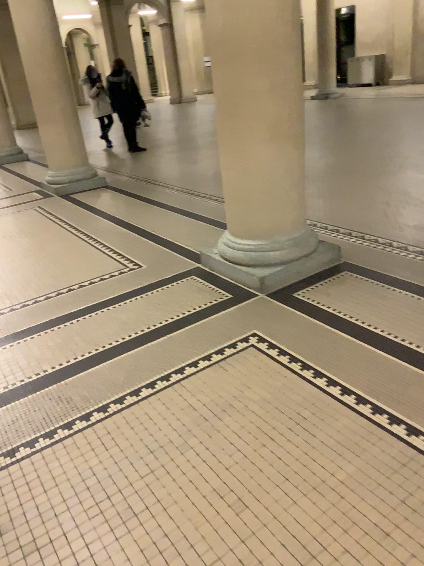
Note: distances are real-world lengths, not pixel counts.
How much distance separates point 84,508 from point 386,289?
2066mm

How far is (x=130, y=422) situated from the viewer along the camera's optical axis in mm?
1997

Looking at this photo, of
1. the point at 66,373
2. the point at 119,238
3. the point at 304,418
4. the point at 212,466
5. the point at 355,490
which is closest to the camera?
the point at 355,490

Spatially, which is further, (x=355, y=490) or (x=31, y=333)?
(x=31, y=333)

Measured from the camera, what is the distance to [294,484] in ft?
5.28

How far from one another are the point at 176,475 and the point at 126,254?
2.44 m

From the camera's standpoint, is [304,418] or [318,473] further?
[304,418]

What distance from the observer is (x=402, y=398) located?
6.36 ft

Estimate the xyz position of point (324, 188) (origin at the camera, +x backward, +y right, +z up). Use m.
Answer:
(-4.93, 1.19, 0.93)

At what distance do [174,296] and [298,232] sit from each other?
3.14 feet

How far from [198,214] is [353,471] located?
3.37 meters

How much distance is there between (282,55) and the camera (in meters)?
2.64

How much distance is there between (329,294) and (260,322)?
515mm

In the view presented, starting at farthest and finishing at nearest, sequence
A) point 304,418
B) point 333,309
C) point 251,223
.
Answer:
point 251,223, point 333,309, point 304,418

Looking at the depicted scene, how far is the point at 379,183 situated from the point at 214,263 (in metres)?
2.34

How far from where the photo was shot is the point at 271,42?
103 inches

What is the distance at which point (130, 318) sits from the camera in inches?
112

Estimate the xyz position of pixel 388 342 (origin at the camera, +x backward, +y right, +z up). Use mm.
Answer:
(-2314, 875, -324)

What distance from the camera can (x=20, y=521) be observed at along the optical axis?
160cm

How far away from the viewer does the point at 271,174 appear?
2.90 metres

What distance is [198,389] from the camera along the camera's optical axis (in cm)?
216

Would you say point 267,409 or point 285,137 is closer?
point 267,409

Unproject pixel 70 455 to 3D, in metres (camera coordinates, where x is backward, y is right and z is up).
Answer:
(-1.86, -0.55, -0.71)
